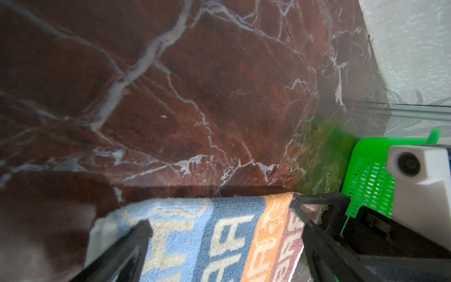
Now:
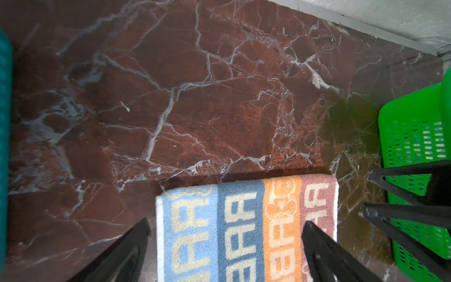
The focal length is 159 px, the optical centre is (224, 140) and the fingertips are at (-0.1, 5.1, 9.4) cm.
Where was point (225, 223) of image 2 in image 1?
[208, 258]
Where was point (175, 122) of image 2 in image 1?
[178, 70]
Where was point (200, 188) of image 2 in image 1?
[188, 207]
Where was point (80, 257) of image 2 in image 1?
out of view
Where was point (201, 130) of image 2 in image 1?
[215, 103]
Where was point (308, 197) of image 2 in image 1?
[292, 219]
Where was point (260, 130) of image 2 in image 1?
[280, 130]
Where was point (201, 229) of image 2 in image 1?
[172, 270]
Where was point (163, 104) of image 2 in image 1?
[164, 20]
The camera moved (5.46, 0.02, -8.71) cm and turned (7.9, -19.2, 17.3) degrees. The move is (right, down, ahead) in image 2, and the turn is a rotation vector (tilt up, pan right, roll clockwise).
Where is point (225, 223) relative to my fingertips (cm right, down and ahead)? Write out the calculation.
In image 1: (208, 258)
Lens distortion: small
With the camera's turn undone = (208, 258) rotated by (-7.9, 19.2, -17.3) degrees = (310, 296)
Shift in x = 310 - 225 = 85 px
Pixels from centre = 310 - 224 = 86 px
Depth = (focal length * move right - pixels from centre * move ahead) / shift = (159 * 5.46 - 86 * (-8.71)) / 85 = (868.14 - (-749.06)) / 85 = 1617.2 / 85 = 19.0 cm
Right of the camera: about 0.1 cm
Down from the camera: about 9.4 cm
From the fingertips = (right, down, depth) - fingertips = (0.1, 9.4, 19.0) - (-0.1, 5.1, 9.4) = (0.2, 4.3, 9.6) cm
Would closing now pinch that exact spot? no
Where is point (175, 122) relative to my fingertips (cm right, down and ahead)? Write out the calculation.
In image 1: (178, 70)
Lens distortion: small
With the camera's turn undone = (178, 70) rotated by (-7.9, 19.2, -17.3) degrees = (219, 105)
Shift in x = 219 - 175 = 44 px
Pixels from centre = 219 - 224 = -5 px
Depth = (focal length * move right - pixels from centre * move ahead) / shift = (159 * 5.46 - (-5) * (-8.71)) / 44 = (868.14 - 43.55) / 44 = 824.59 / 44 = 18.7 cm
Right of the camera = (x - centre x) * depth / focal length = (175 - 224) * 18.7 / 159 = -5.8 cm
Down from the camera = (y - centre y) * depth / focal length = (122 - 140) * 18.7 / 159 = -2.1 cm
From the fingertips = (right, down, depth) - fingertips = (-5.8, -2.1, 18.7) - (-0.1, 5.1, 9.4) = (-5.7, -7.2, 9.3) cm
Would closing now pinch that exact spot? no
